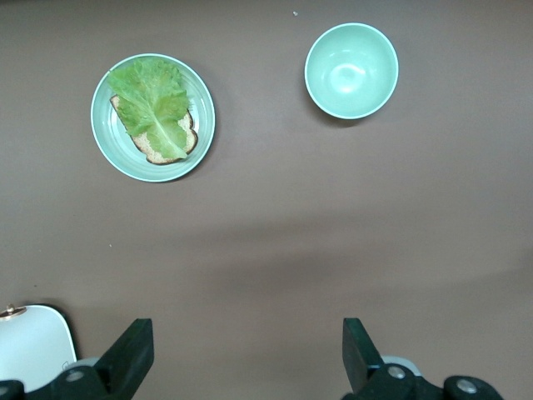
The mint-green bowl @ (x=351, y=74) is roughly 13.4 centimeters across.
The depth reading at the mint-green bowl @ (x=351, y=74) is 50.6 centimeters.
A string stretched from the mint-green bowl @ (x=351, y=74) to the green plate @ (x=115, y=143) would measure 39.7 centimeters.
